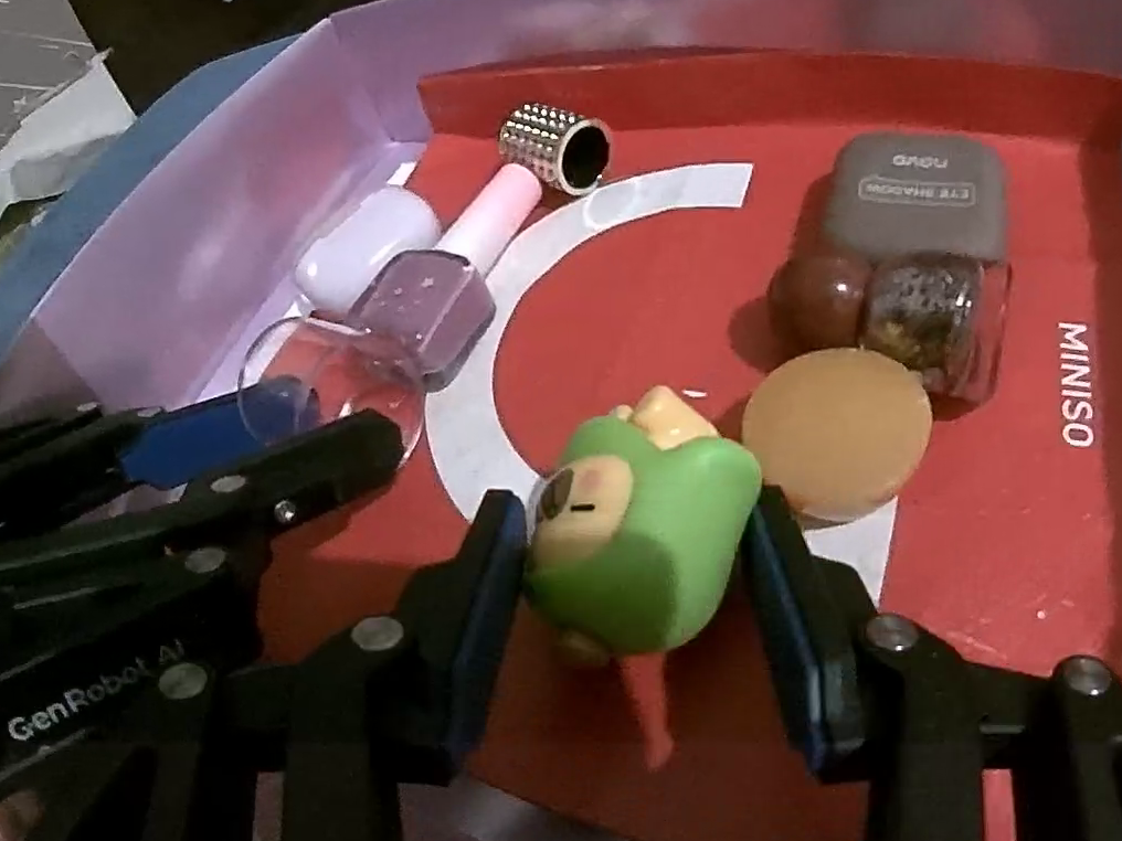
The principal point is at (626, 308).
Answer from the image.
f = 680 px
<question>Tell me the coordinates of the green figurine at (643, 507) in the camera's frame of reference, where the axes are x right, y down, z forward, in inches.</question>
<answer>(0.1, 1.0, 4.0)</answer>
